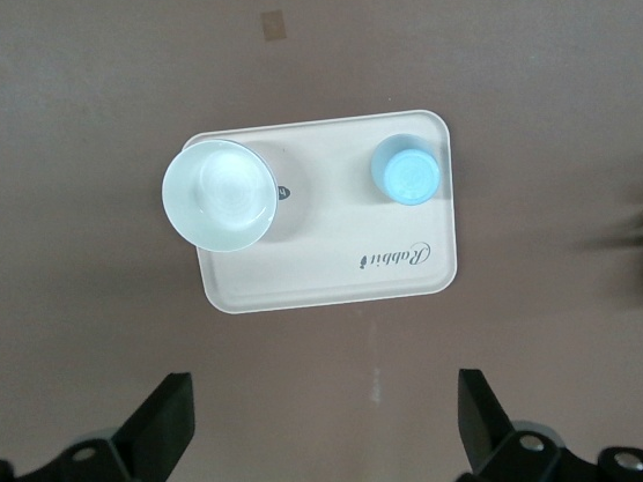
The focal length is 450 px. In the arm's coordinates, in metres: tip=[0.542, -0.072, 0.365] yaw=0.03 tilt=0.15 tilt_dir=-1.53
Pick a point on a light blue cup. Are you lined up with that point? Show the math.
Light blue cup: pixel (405, 170)
Spot straight below the gripper: (346, 186)
Offset right in the image ≈ 0.057 m
Offset up in the image ≈ 0.034 m
Image right, in the arm's axes = (cos(yaw), sin(yaw)) = (cos(0.03), sin(0.03)) = (1.000, 0.030)
Image up, in the arm's axes = (-sin(yaw), cos(yaw)) = (-0.030, 1.000)
Move = offset right × image right + offset up × image up = 0.057 × (1.000, 0.030) + 0.034 × (-0.030, 1.000) = (0.056, 0.036) m
Goal = tip + move = (0.542, -0.072) + (0.056, 0.036) = (0.598, -0.036) m
Distance to move = √(0.056² + 0.036²) = 0.067 m
Lined up (within 0.02 m)? 0.067 ≥ 0.02, so no
